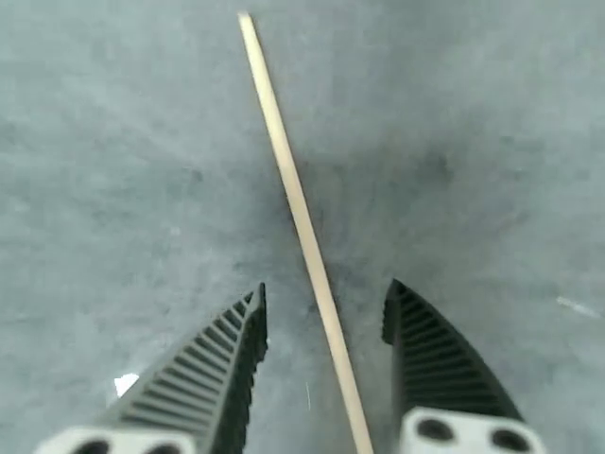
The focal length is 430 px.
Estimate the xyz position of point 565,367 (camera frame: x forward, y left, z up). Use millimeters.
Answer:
(157, -97, -51)

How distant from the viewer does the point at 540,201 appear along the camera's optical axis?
15.6 cm

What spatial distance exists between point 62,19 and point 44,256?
86 millimetres

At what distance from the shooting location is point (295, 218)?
15.5 cm

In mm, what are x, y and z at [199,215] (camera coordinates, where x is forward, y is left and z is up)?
(154, 36, 5)

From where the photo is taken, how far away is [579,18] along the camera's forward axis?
157 mm

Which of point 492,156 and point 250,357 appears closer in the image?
point 250,357

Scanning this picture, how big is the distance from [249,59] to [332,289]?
0.09 meters

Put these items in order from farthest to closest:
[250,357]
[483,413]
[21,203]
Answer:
[21,203], [250,357], [483,413]

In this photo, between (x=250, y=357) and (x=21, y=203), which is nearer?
(x=250, y=357)

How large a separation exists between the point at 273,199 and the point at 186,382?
80 millimetres

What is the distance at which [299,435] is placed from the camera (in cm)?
15.6

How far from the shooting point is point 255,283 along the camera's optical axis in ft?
0.51

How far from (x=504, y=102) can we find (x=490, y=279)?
0.07m

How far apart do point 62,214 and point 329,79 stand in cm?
10.7

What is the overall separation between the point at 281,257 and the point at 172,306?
4.3 cm

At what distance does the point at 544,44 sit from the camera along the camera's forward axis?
157mm

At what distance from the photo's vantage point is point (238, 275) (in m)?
0.15

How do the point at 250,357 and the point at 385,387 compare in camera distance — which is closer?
the point at 250,357

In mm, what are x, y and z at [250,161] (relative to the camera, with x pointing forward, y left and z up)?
(155, 18, 24)

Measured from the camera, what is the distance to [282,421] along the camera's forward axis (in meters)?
0.15

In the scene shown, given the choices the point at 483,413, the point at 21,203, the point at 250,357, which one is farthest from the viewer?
the point at 21,203

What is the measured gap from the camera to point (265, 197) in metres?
0.15
